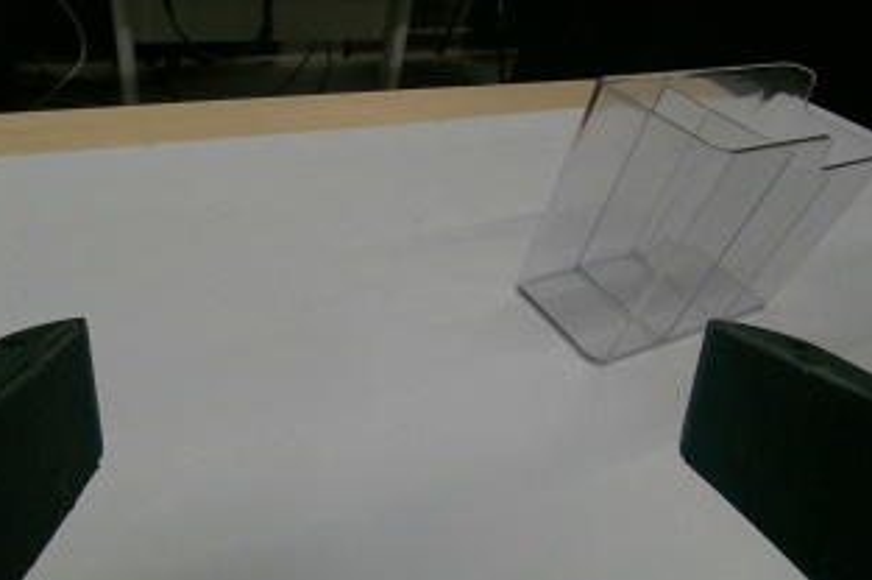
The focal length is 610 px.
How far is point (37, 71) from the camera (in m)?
1.528
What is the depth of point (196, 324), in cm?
25.2
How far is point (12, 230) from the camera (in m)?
0.281
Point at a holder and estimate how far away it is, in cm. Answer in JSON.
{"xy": [692, 210], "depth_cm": 21.4}
